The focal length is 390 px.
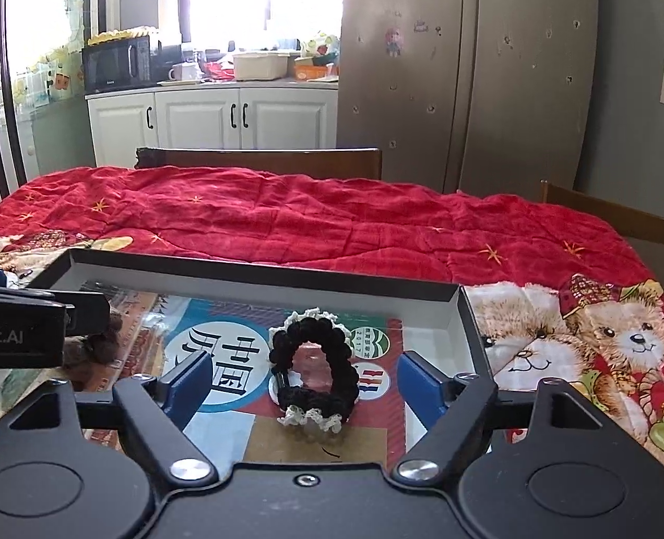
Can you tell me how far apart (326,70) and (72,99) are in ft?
4.579

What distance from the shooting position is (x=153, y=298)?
27.9cm

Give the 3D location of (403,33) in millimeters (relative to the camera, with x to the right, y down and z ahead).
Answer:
(240, -752, 1069)

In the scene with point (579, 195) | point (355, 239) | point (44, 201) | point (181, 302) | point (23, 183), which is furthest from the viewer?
point (23, 183)

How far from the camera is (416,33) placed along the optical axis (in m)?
1.061

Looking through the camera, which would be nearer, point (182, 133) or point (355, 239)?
point (355, 239)

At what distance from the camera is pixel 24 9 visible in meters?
1.124

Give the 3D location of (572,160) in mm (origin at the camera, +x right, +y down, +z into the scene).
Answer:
(890, -390, 1193)

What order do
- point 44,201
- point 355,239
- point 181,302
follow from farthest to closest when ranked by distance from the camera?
point 44,201 → point 355,239 → point 181,302

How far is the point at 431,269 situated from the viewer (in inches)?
13.79

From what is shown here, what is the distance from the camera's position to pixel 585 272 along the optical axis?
1.165 ft

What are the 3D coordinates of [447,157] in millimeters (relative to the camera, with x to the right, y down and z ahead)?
(400, -381, 1262)

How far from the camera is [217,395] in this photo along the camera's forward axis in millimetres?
213

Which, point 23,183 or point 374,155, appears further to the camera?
point 23,183

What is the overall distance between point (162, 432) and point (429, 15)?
132.2cm

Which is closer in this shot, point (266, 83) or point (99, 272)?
point (99, 272)

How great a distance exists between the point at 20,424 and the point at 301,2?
2194 mm

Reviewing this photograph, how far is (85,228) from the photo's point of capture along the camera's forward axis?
1.277ft

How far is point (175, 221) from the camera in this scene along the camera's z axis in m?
0.405

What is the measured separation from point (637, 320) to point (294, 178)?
1.458 feet

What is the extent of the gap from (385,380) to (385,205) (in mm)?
269

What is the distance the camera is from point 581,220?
463mm

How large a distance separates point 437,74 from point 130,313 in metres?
1.198
